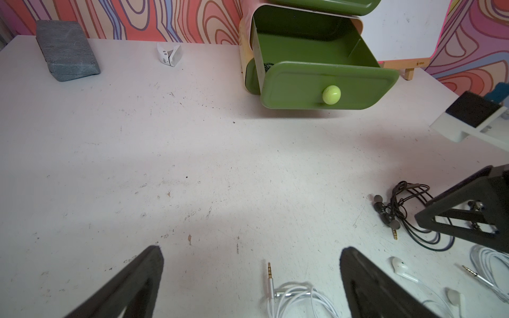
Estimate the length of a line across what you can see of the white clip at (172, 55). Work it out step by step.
Actual size ≈ 4.9 cm
Edge pixels: (158, 54), (181, 56)
Size in the image = √((181 - 158)² + (56 - 54)²) = 23 px
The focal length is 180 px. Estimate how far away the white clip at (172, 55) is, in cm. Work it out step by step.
Distance from the camera = focal length · actual size / size in the image = 180 · 4.9 / 23 = 38.3 cm
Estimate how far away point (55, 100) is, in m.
0.291
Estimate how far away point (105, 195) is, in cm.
21.9
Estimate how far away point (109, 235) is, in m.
0.195
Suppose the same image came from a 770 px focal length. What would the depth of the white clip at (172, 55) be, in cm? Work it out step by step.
Distance from the camera = focal length · actual size / size in the image = 770 · 4.9 / 23 = 164.0 cm
